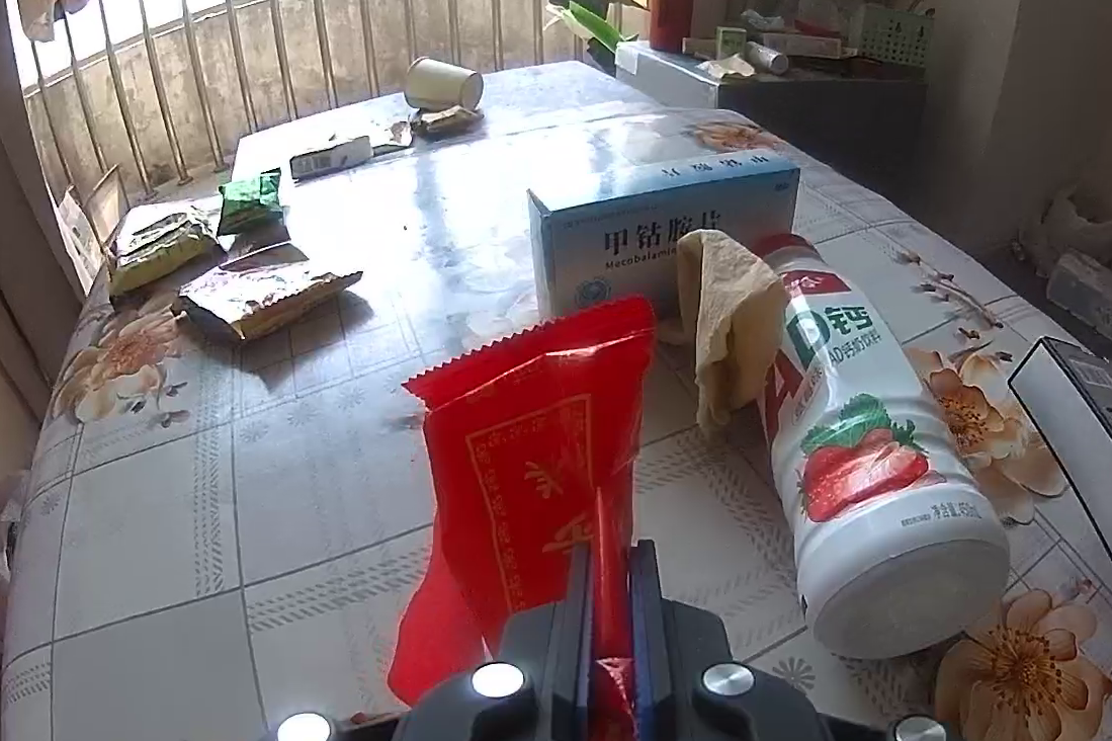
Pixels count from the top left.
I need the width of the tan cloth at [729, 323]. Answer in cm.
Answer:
3.2
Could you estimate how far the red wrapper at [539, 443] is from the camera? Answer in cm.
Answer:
12.8
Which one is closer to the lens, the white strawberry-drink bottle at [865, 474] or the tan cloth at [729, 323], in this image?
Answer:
white strawberry-drink bottle
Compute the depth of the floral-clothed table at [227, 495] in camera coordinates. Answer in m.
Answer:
0.224
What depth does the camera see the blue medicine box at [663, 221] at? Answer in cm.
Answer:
26.6
